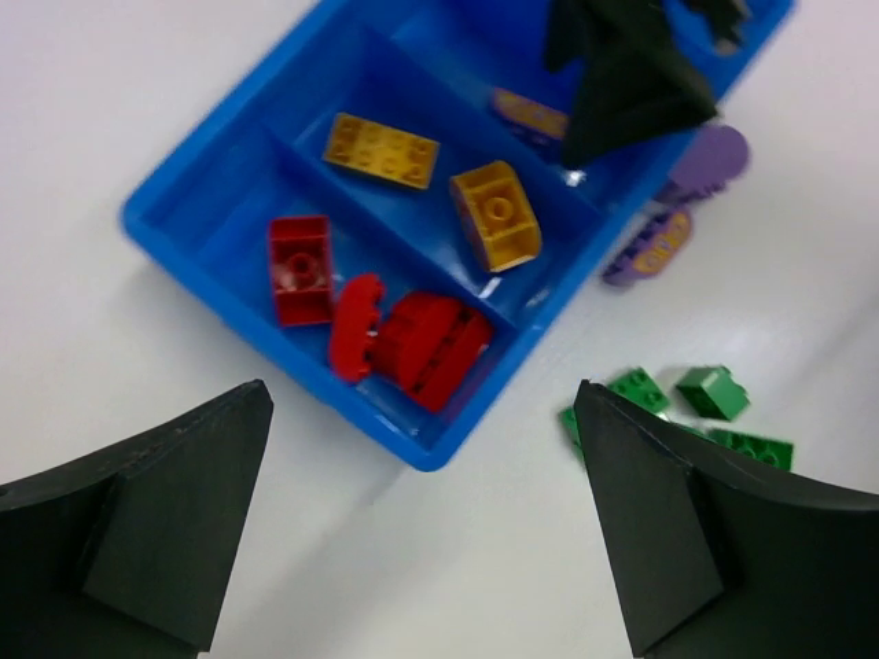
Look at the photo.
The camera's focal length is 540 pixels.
Hey, if I nudge the gripper 4 in forward, are the fingertips going to end up past the purple lego at (666, 232)?
1. No
2. Yes
Answer:
1. No
Direction check: does moving the green brick at (709, 387) to the yellow brick at (377, 150) mean going left or right in the image?
1. right
2. left
Answer:
2. left
Which way, left or right, should the purple lego at (666, 232) be dragged across the image to reach the yellow brick at (377, 150)?
1. left
2. right
Answer:
1. left
